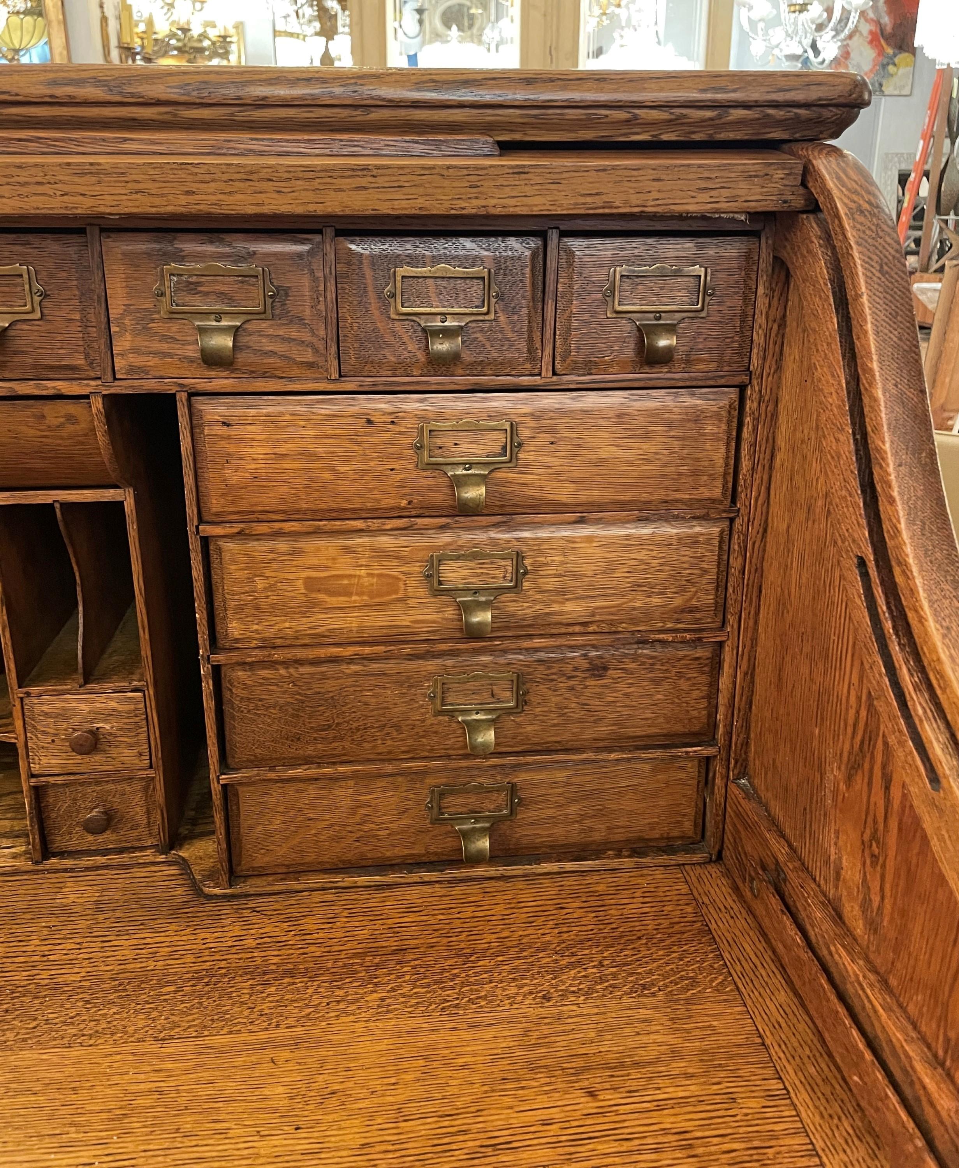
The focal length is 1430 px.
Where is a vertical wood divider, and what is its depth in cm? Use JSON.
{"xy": [204, 632], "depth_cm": 86.7}
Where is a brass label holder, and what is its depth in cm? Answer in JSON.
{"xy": [214, 314], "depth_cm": 81.0}
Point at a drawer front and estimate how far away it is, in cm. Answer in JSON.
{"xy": [394, 473], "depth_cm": 85.0}
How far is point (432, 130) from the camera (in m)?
0.815
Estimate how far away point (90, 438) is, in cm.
83.5
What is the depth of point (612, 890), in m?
0.921
